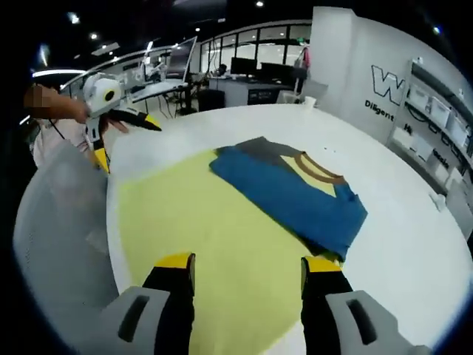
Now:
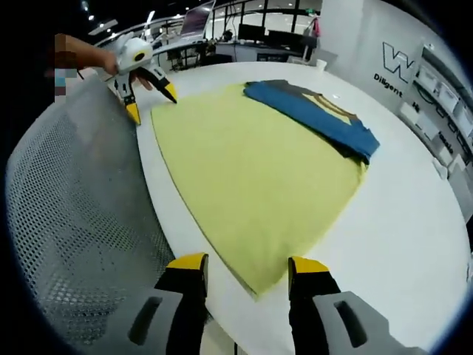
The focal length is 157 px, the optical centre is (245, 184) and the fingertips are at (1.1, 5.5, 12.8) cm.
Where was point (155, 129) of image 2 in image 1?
[119, 211]
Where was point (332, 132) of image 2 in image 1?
[306, 221]
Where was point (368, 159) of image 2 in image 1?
[344, 254]
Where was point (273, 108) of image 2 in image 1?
[240, 191]
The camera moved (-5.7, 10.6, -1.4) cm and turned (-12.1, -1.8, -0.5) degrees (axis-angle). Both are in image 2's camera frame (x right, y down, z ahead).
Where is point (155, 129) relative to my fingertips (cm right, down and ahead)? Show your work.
Match in image 1: (119, 211)
Lens distortion: too large to triangulate
Estimated depth ≈ 22.5 cm
Right of the camera ≈ -15.5 cm
Down from the camera ≈ -9.6 cm
Offset = (right, down, depth) − fingertips = (-15.5, -9.6, 22.5) − (1.1, 5.5, 12.8) = (-16.6, -15.1, 9.7) cm
Between the fingers? no
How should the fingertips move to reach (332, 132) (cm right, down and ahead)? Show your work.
Match in image 1: (306, 221)
Lens distortion: too large to triangulate
Estimated depth ≈ 24.5 cm
Right of the camera ≈ 15.9 cm
Down from the camera ≈ -9.7 cm
Offset = (right, down, depth) − fingertips = (15.9, -9.7, 24.5) − (1.1, 5.5, 12.8) = (14.8, -15.2, 11.7) cm
Between the fingers? no
